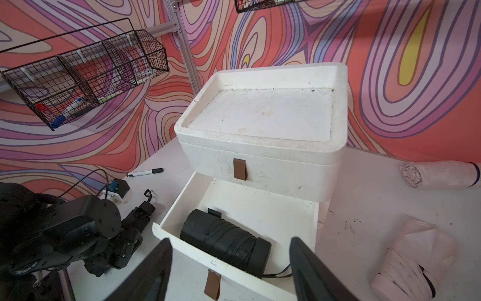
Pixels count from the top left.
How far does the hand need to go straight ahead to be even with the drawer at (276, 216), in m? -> Approx. 0.176m.
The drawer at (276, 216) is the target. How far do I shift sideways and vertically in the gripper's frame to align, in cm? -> Right by 8.4cm; down by 16.5cm.
